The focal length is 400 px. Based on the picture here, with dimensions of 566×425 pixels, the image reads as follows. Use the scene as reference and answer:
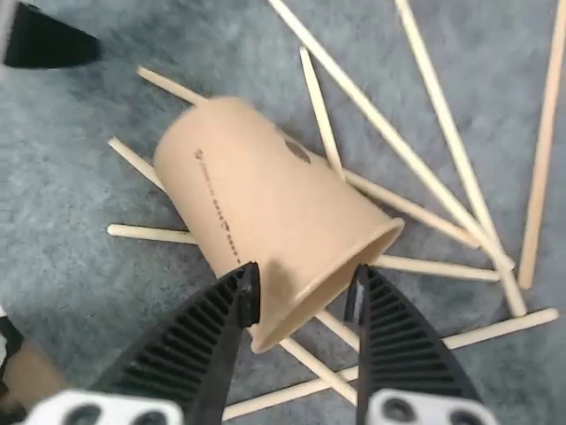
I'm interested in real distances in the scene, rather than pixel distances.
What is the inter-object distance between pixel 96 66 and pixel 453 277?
0.754 feet

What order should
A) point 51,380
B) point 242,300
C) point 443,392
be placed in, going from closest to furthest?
point 443,392 < point 242,300 < point 51,380

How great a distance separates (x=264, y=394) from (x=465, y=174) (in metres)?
0.163

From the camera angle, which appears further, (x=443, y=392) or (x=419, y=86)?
(x=419, y=86)

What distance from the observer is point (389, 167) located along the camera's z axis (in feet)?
0.765

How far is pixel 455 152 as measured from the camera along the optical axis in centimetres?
22.9

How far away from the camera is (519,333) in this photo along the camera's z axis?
21.8cm

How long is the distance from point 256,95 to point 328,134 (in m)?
0.047

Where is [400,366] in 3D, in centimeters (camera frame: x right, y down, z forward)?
(2.7, 3.4, 8.8)

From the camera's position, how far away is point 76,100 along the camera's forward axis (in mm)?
223

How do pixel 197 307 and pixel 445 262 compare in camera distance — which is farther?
pixel 445 262

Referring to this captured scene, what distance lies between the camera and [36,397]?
204 mm

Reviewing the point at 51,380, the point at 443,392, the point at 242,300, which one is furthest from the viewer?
the point at 51,380

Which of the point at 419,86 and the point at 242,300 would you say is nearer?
the point at 242,300

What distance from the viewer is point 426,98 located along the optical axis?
237mm

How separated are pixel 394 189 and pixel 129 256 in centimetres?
15.2

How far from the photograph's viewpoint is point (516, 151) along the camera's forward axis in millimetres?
234

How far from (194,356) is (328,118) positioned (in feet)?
0.564

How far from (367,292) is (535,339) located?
0.529ft

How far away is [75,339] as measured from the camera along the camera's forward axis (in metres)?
0.210

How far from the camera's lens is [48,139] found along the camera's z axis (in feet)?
0.726

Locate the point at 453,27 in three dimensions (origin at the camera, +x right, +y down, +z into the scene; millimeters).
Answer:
(105, -109, 242)

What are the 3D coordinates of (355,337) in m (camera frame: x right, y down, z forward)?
(0.041, 0.068, 0.213)
